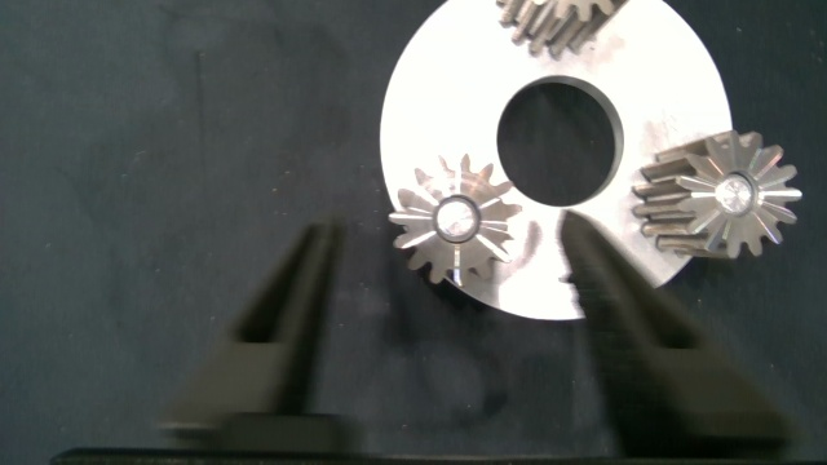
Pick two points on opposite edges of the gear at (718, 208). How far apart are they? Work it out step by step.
Real size ~ 4.1 cm
Edges: (718, 134), (718, 256)
Size in pixels = 256 - 134 = 122 px
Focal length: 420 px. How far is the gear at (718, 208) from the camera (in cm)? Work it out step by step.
Distance = focal length * real size / size in pixels = 420 * 4.1 / 122 = 14.1 cm
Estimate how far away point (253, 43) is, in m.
0.17
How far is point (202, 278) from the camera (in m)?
0.17
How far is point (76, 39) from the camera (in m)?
0.16
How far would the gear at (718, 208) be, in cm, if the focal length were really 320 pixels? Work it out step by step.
Distance = focal length * real size / size in pixels = 320 * 4.1 / 122 = 10.8 cm
